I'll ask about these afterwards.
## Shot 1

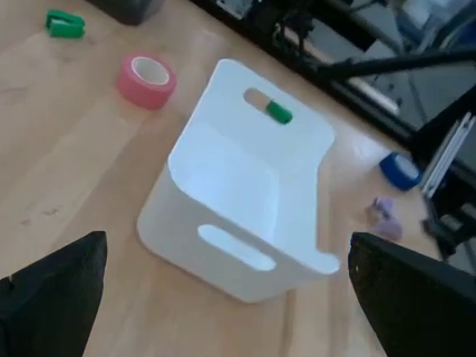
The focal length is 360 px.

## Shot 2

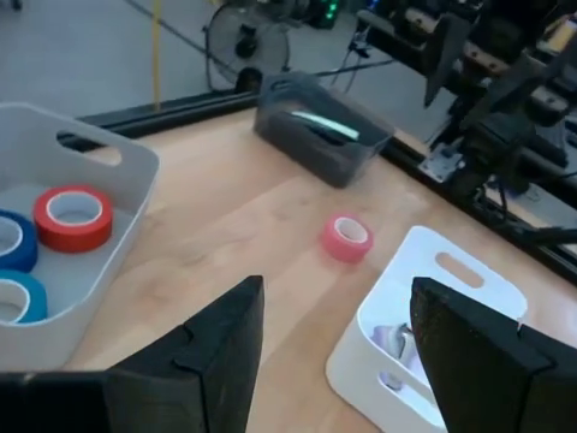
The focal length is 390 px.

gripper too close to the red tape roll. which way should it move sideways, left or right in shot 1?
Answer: Right.
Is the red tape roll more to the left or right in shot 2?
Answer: Left.
